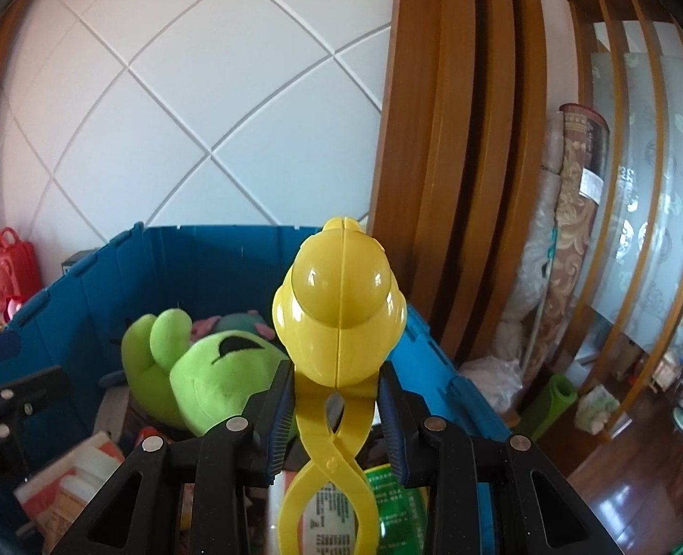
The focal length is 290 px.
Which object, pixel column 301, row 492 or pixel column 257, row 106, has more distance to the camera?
pixel column 257, row 106
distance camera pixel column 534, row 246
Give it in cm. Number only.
74.2
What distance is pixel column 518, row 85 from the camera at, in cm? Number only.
55.9
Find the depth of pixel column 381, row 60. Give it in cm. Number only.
60.6
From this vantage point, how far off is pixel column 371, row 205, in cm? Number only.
69.2
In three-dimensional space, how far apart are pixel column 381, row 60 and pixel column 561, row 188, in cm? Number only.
67.5
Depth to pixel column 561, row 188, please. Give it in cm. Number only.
70.8
